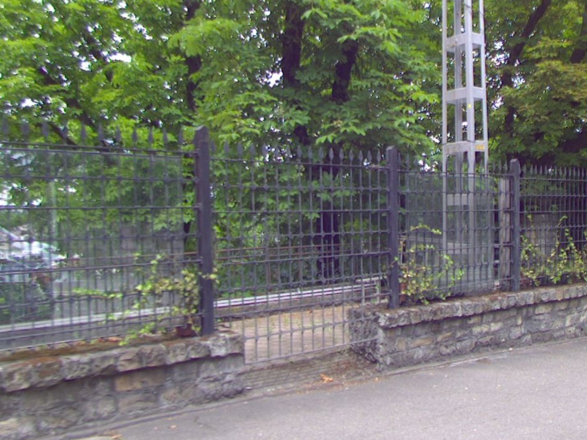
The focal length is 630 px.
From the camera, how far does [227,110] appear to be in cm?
966

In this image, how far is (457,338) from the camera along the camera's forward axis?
6.55 meters

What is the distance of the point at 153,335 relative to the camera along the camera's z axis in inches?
185

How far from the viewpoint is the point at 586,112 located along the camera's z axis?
384 inches

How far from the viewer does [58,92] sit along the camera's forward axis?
1389cm

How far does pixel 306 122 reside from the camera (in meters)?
9.60

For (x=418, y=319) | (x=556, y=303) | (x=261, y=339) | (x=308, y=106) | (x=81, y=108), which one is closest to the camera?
(x=418, y=319)

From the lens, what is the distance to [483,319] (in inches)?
268

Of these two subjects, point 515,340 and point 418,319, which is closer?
point 418,319

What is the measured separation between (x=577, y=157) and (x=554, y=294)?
221 inches

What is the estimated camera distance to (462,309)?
6484 millimetres

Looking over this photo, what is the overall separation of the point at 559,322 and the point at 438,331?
7.72ft

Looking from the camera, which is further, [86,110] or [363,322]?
[86,110]

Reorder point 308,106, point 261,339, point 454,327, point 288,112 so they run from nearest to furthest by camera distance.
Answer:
point 454,327 < point 261,339 < point 308,106 < point 288,112

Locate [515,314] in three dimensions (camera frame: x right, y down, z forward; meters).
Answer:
(2.62, 1.07, 7.15)

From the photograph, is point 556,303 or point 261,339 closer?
point 261,339

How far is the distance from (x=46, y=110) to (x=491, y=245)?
9.77 m

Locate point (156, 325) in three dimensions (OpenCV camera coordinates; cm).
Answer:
(-98, 74, 461)

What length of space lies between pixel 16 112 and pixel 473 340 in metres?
10.9

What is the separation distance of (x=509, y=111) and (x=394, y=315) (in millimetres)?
7133

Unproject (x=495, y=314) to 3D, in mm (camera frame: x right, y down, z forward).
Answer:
(2308, 1033, 6936)

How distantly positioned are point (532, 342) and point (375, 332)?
2.50 m

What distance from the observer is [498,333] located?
7.01m
